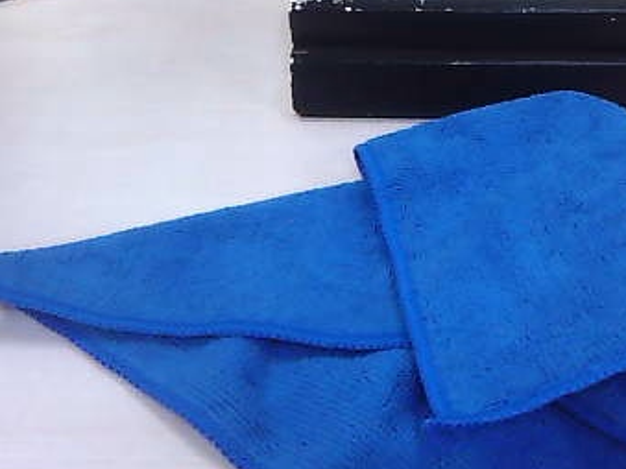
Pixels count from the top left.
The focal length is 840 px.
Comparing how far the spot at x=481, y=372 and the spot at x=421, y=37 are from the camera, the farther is the spot at x=421, y=37.
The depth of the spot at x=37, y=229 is 33.4 cm.
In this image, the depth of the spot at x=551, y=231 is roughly 26.5 cm.
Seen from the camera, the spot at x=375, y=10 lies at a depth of 35.9 cm.
